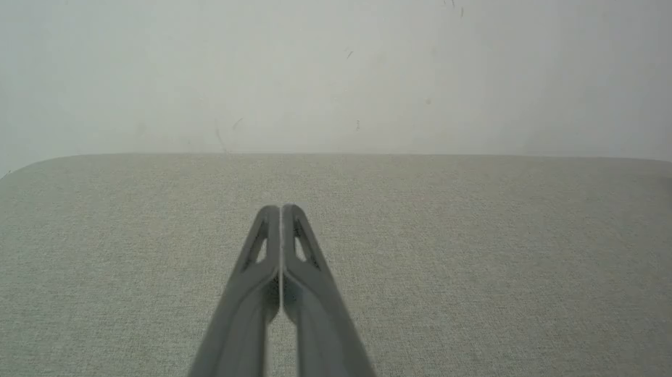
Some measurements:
more distant of the spot at pixel (457, 58) / the spot at pixel (412, 337): spot at pixel (457, 58)
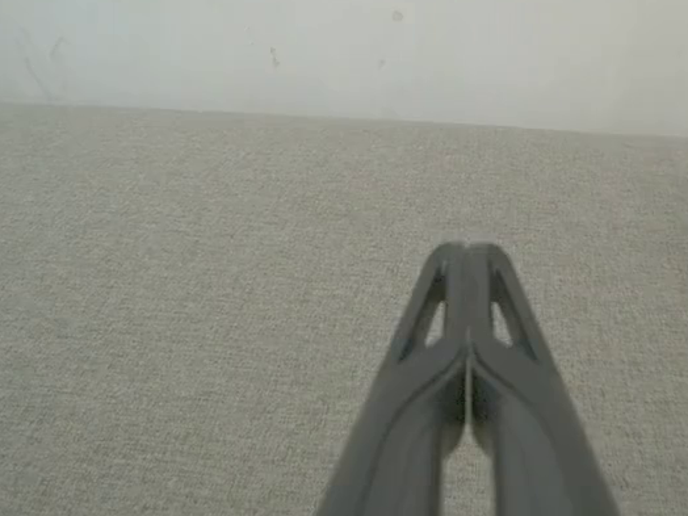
more distant of the spot at pixel (50, 61) / the spot at pixel (205, 478): spot at pixel (50, 61)
